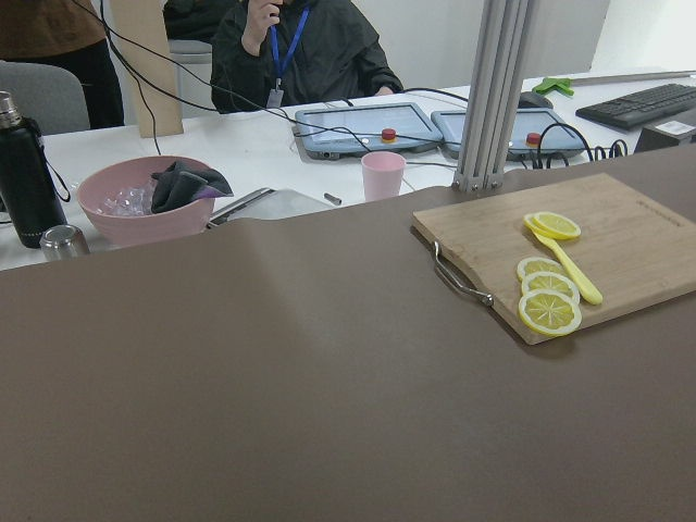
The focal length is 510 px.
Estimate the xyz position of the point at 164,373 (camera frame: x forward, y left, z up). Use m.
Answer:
(0.453, 0.165, -0.098)

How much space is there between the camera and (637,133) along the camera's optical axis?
1179 mm

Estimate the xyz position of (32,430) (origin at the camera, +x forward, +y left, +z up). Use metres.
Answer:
(0.403, 0.254, -0.133)

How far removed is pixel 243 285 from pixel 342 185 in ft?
1.50

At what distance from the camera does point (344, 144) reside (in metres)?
1.06

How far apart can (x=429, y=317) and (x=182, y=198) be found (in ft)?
1.30

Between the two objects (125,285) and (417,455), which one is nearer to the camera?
(417,455)

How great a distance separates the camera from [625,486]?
1.226 feet

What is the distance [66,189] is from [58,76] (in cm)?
41.2

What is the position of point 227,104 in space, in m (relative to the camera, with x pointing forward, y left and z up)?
(1.465, 0.350, 0.461)

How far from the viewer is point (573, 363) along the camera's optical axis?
470 millimetres

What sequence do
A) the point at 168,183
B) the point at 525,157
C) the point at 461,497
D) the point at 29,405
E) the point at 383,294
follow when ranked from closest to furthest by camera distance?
the point at 461,497
the point at 29,405
the point at 383,294
the point at 168,183
the point at 525,157

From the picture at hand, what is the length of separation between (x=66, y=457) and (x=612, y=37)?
2661mm

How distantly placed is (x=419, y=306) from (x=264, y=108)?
3.420ft

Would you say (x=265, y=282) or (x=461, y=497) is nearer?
(x=461, y=497)

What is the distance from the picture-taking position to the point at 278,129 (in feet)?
3.88

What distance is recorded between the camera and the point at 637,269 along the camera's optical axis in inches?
22.11

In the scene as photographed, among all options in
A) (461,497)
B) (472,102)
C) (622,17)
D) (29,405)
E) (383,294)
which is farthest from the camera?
(622,17)

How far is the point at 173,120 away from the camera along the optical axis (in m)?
1.12

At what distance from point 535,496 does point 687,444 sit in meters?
0.14

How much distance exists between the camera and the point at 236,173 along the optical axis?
1.00 metres

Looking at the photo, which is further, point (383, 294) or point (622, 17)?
point (622, 17)

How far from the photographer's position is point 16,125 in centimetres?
68.6
